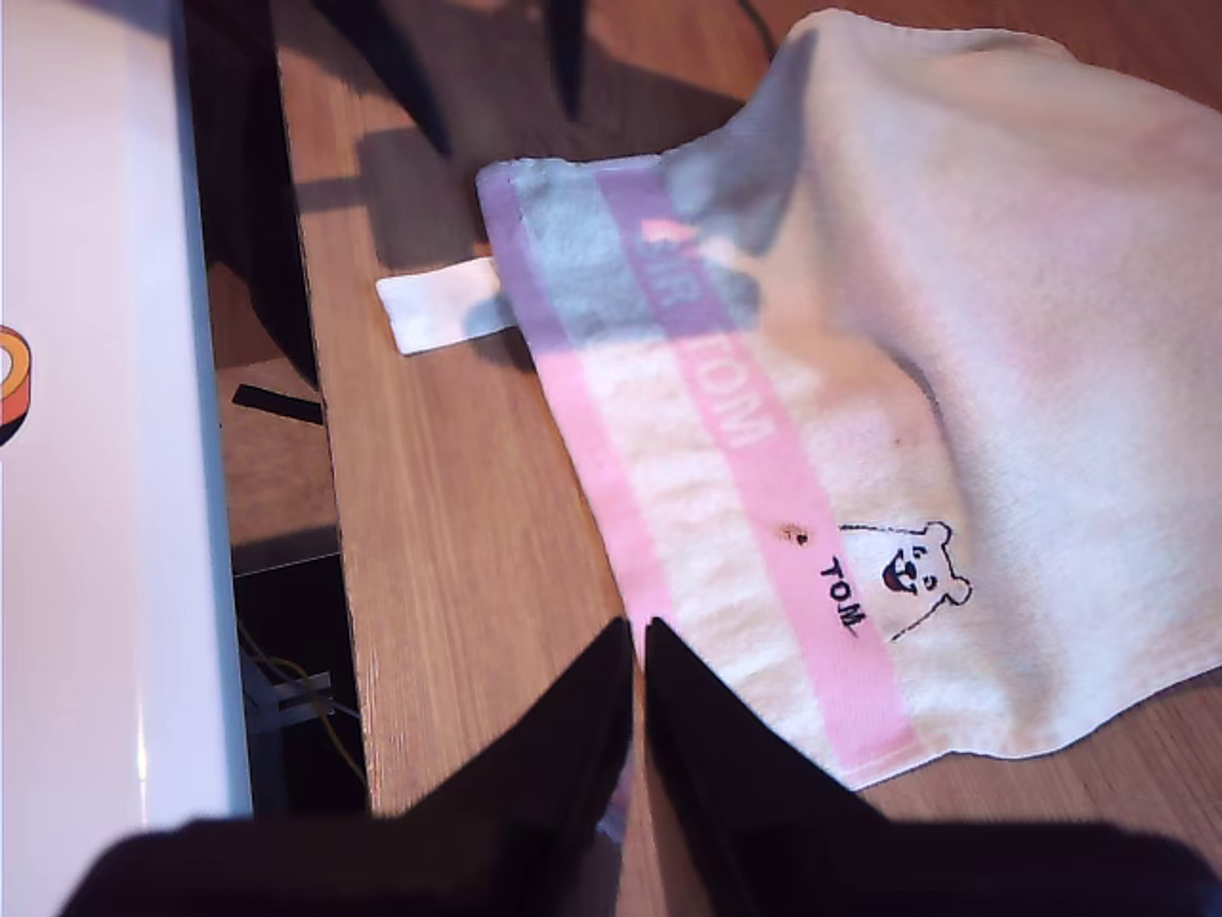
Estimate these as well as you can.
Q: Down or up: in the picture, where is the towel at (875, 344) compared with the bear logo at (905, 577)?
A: Up
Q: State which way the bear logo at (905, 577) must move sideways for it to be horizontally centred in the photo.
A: Left
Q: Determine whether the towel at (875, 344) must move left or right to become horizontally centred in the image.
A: Left
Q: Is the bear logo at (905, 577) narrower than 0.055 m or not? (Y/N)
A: Y
